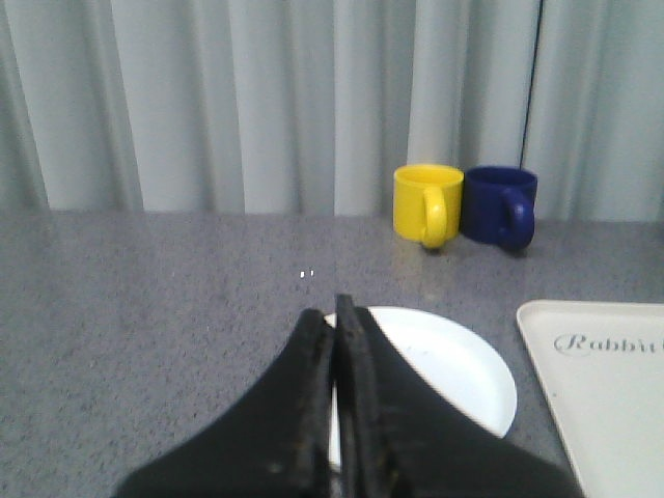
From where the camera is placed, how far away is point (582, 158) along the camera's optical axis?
26.95 inches

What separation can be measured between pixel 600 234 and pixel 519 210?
15.6cm

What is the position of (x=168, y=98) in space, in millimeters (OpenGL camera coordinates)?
(-226, 176, -704)

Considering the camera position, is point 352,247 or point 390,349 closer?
point 390,349

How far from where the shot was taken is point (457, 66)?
0.661 meters

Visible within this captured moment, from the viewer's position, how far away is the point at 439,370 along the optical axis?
0.428 meters

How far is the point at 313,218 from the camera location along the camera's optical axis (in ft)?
2.432

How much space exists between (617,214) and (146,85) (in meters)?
0.663

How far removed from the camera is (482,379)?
1.341 feet

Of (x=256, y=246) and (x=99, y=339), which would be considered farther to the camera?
(x=256, y=246)

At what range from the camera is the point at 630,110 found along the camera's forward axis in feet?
2.104

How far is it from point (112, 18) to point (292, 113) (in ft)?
0.849

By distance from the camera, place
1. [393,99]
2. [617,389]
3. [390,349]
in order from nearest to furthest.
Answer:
[390,349] < [617,389] < [393,99]

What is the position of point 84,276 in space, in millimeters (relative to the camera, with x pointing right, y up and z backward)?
(-290, -59, -599)

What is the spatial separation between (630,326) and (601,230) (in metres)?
0.230

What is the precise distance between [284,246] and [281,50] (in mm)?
259

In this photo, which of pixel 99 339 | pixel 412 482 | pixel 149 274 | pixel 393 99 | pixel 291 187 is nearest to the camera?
pixel 412 482

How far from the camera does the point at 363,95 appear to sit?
67.7 centimetres

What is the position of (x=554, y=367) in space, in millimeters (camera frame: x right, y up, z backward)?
(184, -118, -425)

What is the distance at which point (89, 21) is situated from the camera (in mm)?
693

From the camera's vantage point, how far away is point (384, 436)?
68 mm

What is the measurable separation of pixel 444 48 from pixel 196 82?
1.104 ft
